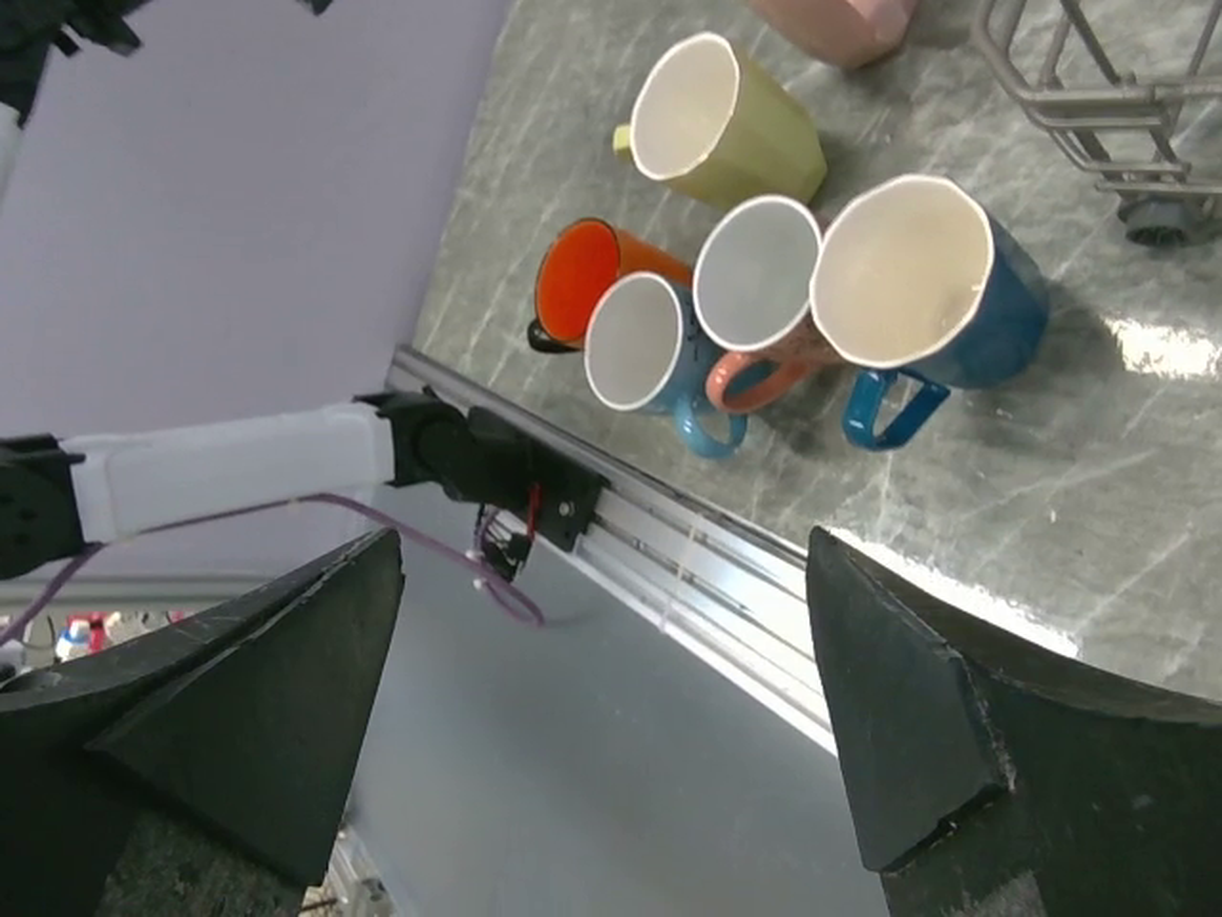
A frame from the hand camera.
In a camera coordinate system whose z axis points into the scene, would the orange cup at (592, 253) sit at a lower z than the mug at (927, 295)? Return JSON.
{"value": "no"}
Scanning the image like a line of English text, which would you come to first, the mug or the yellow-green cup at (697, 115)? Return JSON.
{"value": "the yellow-green cup"}
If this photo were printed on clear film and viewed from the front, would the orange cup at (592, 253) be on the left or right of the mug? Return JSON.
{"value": "left"}
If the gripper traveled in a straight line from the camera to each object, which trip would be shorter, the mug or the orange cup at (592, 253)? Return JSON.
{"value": "the mug"}
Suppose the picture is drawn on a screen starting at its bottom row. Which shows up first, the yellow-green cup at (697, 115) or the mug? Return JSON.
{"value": "the mug"}
